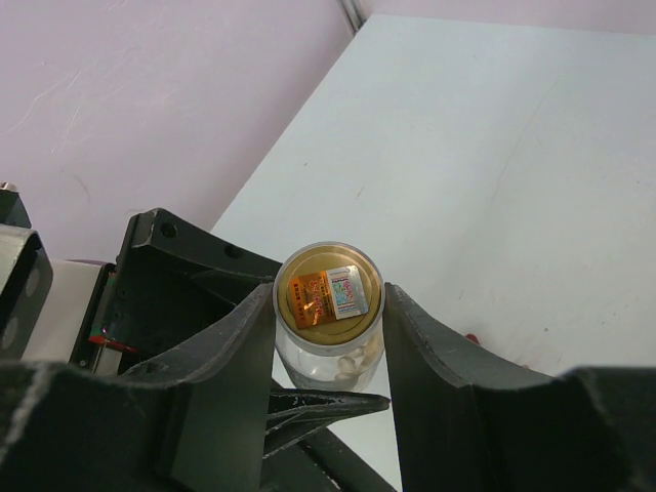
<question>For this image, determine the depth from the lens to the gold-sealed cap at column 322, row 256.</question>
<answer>14.7 cm</answer>
